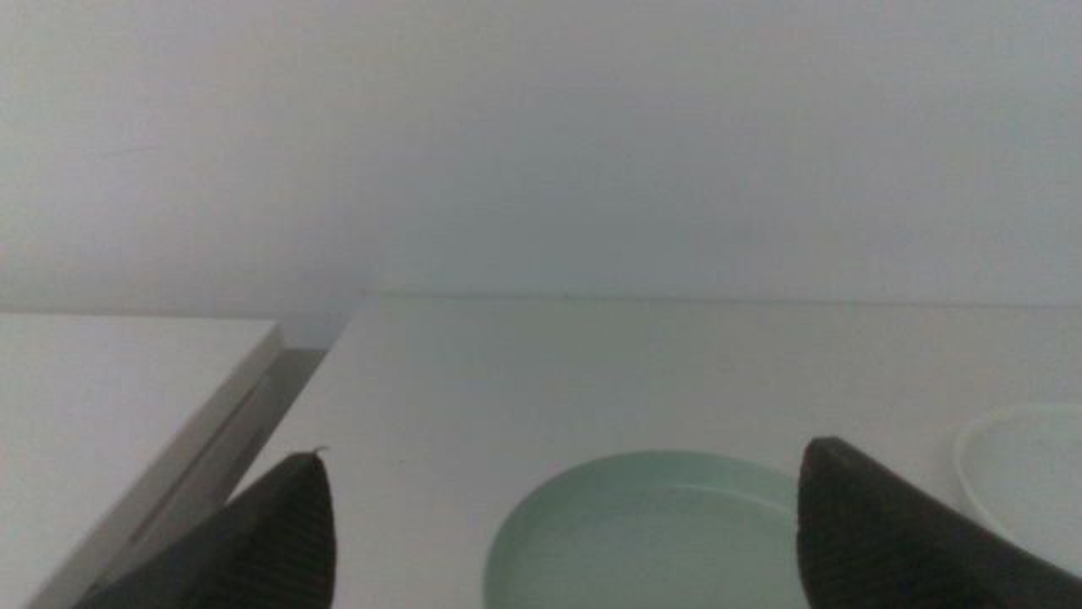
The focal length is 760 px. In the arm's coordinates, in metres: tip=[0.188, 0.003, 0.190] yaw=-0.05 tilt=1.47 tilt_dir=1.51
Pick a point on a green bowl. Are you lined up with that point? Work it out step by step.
Green bowl: pixel (651, 533)
Going straight down, the gripper lands: below the image
Offset right in the image ≈ 0.058 m
Offset up in the image ≈ 0.199 m
Image right, in the arm's axes = (cos(yaw), sin(yaw)) = (cos(-0.05), sin(-0.05)) = (0.999, -0.050)
Image up, in the arm's axes = (-sin(yaw), cos(yaw)) = (0.050, 0.999)
Move = offset right · image right + offset up · image up = 0.058 · (0.999, -0.050) + 0.199 · (0.050, 0.999) = (0.068, 0.196) m
Goal = tip + move = (0.188, 0.003) + (0.068, 0.196) = (0.256, 0.199) m
Length of the move = √(0.068² + 0.196²) = 0.207 m
Lined up (within 0.02 m)? 0.207 ≥ 0.02, so no
